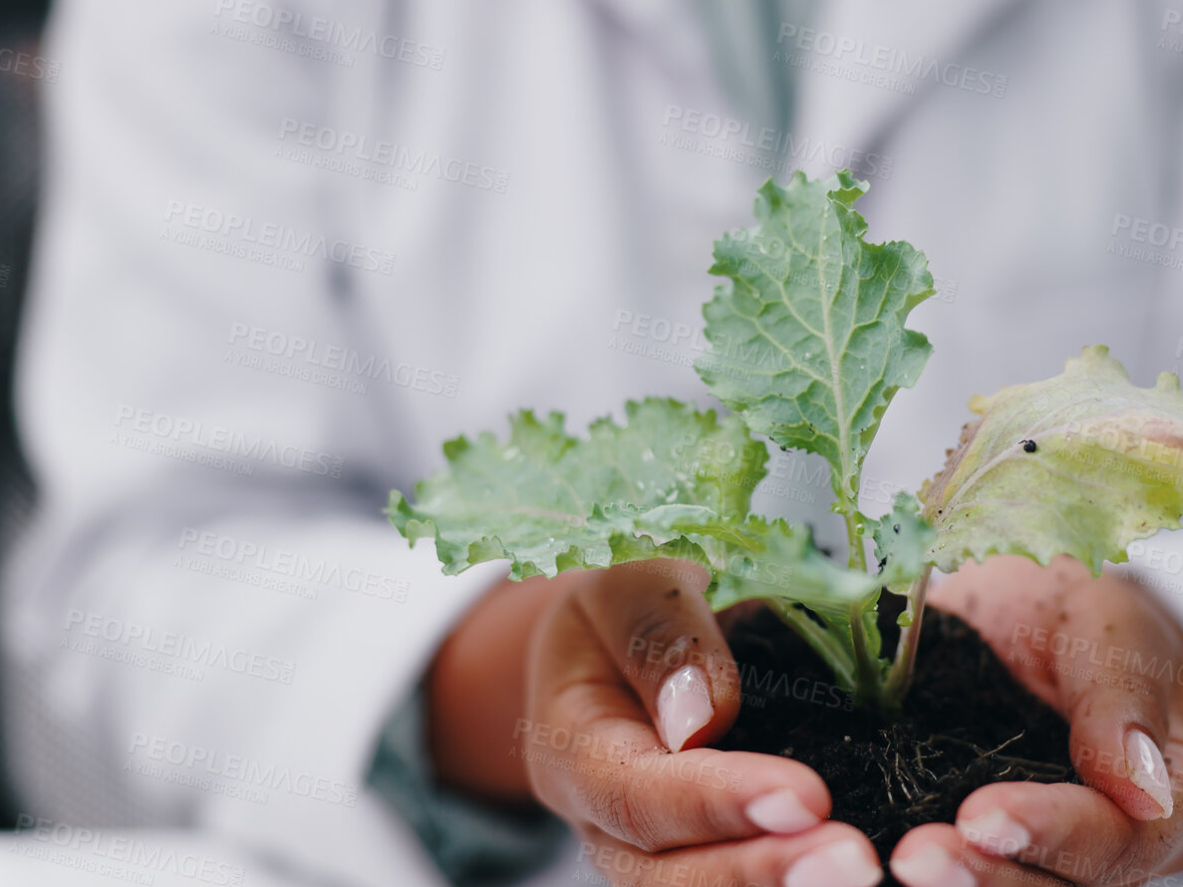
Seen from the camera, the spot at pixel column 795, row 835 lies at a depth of 276 mm.
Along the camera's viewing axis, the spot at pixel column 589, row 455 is 319 mm out.
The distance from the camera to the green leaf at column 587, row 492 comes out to 315 mm.
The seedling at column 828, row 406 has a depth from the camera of 304 mm.
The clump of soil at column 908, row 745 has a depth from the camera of 302 mm.
